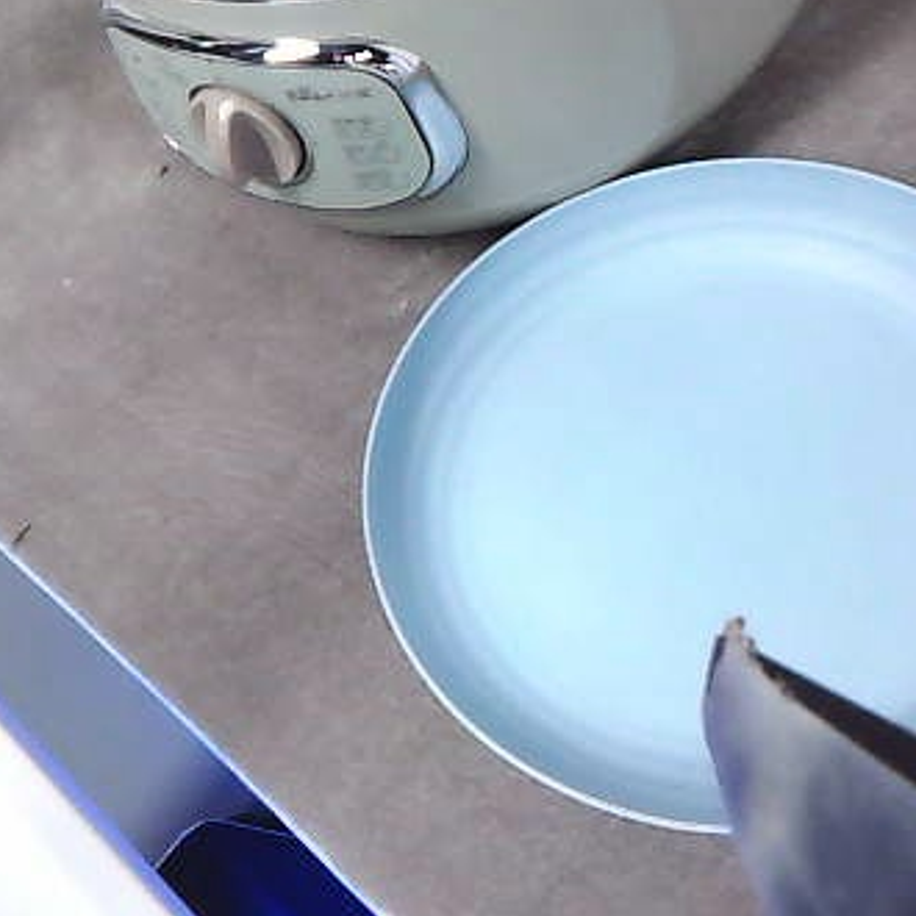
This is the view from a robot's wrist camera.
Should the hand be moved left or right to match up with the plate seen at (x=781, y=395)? Right
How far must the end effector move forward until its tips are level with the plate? 23.4 centimeters
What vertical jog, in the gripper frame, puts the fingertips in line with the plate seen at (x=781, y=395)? 5.3 centimeters down
